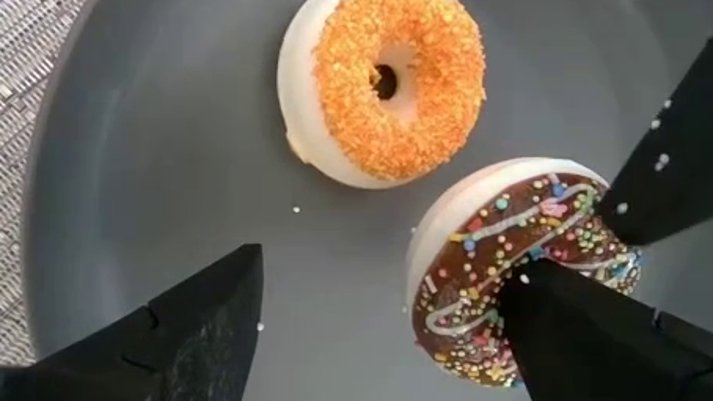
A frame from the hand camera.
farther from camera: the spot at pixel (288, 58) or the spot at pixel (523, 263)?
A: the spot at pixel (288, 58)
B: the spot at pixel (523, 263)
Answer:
A
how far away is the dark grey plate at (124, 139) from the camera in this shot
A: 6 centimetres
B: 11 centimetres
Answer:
B
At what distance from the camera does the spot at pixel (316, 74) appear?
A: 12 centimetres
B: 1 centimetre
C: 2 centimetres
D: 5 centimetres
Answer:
A
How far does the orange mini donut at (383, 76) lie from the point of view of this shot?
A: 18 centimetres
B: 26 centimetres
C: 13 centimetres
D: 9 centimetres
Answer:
C
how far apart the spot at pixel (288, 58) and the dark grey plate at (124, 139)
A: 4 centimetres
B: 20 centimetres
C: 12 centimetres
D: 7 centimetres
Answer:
A
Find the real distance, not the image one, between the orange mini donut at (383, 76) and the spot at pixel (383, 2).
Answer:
2 centimetres
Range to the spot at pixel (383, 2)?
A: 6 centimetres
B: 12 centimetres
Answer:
B
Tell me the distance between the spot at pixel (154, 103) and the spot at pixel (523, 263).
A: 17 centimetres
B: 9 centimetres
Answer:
B
